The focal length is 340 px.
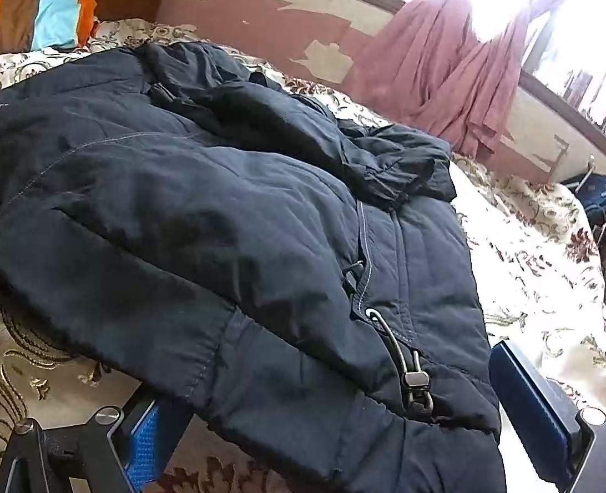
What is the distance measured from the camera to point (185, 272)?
0.122m

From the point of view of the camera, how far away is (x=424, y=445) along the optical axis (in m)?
0.108

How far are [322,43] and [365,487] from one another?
4.968 feet

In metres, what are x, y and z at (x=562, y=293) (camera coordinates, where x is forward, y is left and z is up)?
(0.485, -0.467, -0.088)

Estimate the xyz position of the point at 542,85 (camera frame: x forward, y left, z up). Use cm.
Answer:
(108.5, -100.9, 71.2)

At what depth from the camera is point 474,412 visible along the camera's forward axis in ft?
0.393

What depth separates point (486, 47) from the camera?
42.06 inches

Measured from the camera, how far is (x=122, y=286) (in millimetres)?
112

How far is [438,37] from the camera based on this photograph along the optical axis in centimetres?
108.5

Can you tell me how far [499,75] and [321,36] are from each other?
30.05 inches

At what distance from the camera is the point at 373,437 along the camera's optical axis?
106mm

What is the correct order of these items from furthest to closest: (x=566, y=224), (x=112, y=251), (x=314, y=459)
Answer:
(x=566, y=224)
(x=112, y=251)
(x=314, y=459)

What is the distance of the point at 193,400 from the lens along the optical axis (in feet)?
0.303

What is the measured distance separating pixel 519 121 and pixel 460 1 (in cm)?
57.8

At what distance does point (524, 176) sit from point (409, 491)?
5.125 feet

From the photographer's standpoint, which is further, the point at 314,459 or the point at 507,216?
the point at 507,216

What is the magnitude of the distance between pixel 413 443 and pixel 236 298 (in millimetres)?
85

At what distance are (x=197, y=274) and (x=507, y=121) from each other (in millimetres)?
1499

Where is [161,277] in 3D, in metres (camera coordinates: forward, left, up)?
(0.117, 0.052, -0.011)

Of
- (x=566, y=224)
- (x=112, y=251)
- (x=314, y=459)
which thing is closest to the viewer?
(x=314, y=459)

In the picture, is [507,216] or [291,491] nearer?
[291,491]

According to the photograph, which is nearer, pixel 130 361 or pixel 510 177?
pixel 130 361

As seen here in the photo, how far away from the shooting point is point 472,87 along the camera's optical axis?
1134mm
